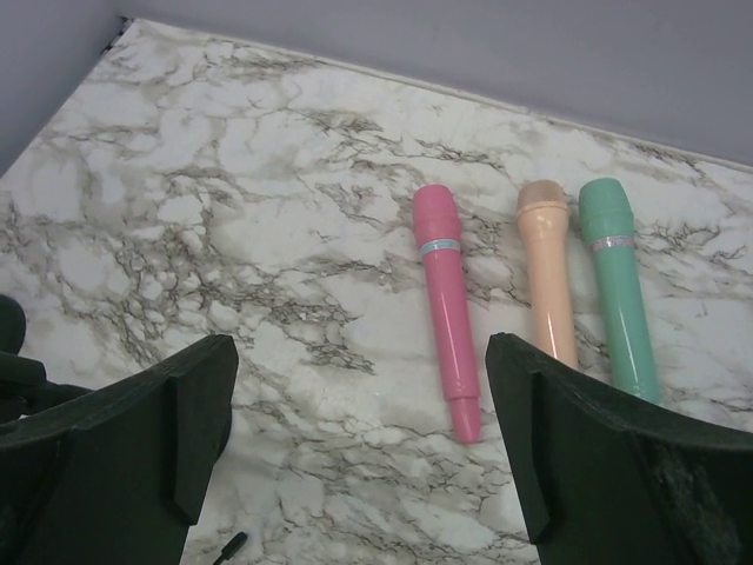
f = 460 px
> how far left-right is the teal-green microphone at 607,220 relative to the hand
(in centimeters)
Around 20.9 centimeters right.
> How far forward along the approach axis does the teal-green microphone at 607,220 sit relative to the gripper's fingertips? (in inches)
Roughly 8.7 inches.
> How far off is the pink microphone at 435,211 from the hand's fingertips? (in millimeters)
approx 299 millimeters
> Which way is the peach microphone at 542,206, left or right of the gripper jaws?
Should be right.
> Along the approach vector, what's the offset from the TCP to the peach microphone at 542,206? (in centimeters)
The peach microphone at 542,206 is 23.6 centimeters ahead.
